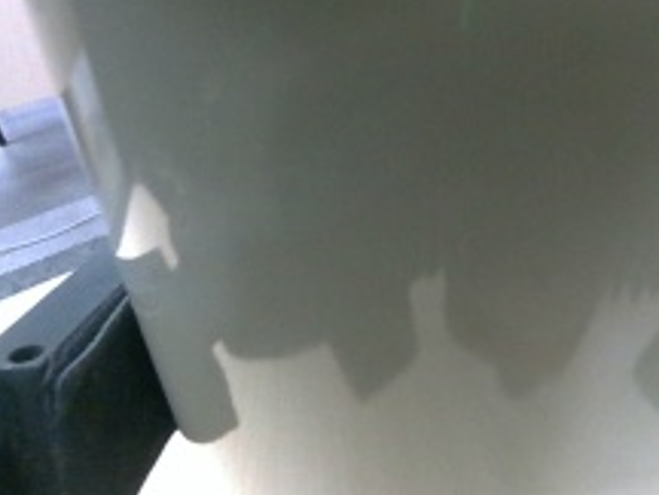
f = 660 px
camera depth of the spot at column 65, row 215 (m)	1.76
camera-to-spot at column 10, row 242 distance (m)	1.70
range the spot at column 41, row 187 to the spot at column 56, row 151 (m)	0.20
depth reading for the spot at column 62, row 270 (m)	1.58
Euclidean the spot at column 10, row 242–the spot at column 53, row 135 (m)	0.54
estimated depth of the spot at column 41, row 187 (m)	1.88
